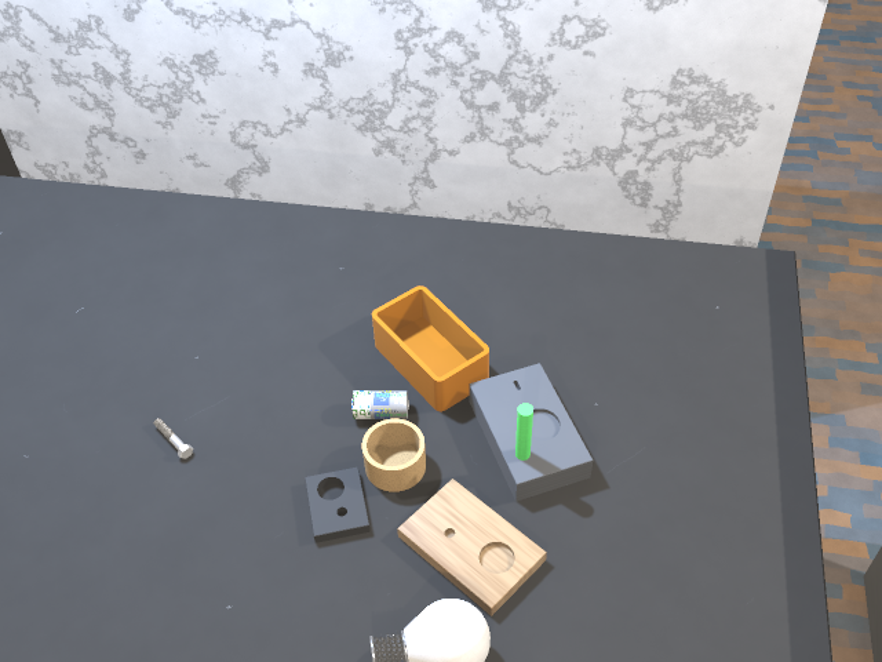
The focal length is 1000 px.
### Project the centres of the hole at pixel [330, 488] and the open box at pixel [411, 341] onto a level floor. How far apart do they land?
0.17 m.

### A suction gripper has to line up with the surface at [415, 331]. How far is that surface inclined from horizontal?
0 degrees.

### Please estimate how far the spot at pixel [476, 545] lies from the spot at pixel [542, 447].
0.11 m.

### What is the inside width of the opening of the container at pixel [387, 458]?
0.05 m.

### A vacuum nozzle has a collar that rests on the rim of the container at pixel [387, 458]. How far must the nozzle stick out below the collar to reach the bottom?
0.03 m.

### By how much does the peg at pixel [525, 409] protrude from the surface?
0.06 m.

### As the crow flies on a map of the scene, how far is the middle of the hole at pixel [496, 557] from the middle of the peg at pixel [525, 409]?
0.10 m.

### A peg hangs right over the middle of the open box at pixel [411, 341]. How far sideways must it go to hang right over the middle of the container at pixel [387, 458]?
0.12 m.

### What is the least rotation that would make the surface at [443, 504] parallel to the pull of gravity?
90 degrees.

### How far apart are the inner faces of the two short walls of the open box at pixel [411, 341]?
0.10 m.

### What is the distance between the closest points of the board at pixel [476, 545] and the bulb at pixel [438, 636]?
0.02 m.

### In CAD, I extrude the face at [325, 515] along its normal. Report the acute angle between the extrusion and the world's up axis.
0 degrees.

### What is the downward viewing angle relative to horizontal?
48 degrees.

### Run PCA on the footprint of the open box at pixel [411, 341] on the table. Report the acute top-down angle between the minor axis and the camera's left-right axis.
36 degrees.

